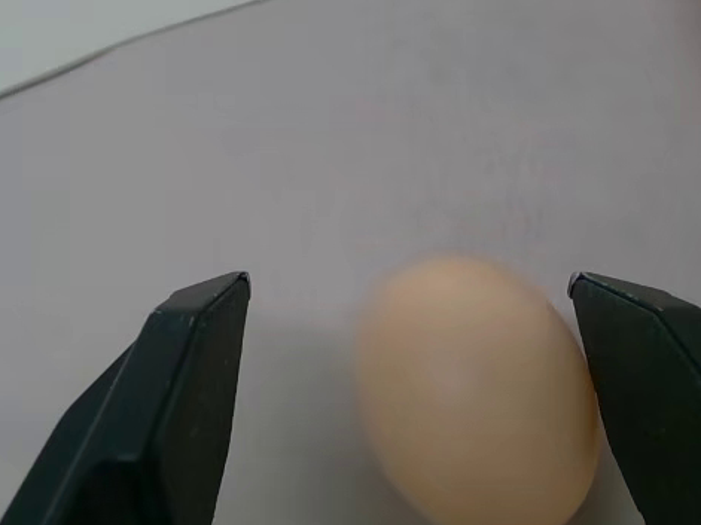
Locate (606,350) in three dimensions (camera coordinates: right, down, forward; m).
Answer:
(0.040, 0.014, 0.092)

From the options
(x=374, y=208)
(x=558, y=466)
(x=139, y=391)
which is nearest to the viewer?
(x=139, y=391)

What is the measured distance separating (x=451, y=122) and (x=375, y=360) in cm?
8.6

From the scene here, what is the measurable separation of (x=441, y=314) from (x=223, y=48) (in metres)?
0.14

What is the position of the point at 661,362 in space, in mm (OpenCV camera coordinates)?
(40, 13, 74)

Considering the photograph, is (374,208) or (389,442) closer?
(389,442)

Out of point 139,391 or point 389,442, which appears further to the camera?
point 389,442

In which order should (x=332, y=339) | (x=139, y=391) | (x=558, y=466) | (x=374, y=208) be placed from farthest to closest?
(x=374, y=208), (x=332, y=339), (x=558, y=466), (x=139, y=391)

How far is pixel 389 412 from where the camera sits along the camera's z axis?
9.2 centimetres

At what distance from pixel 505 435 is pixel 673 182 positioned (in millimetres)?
88

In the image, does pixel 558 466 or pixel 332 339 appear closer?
pixel 558 466

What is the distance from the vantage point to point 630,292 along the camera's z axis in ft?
0.28

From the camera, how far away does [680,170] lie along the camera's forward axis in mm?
138

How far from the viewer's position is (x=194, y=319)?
7.5 centimetres

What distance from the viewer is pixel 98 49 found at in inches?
7.90

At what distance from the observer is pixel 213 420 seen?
0.255 feet

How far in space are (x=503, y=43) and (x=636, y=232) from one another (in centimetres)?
7.3

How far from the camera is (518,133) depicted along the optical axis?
0.15 meters

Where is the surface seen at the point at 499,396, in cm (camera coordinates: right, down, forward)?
(2.2, 2.0, 8.5)

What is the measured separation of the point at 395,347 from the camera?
0.09m

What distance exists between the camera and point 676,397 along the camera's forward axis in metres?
0.07

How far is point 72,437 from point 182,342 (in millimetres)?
15
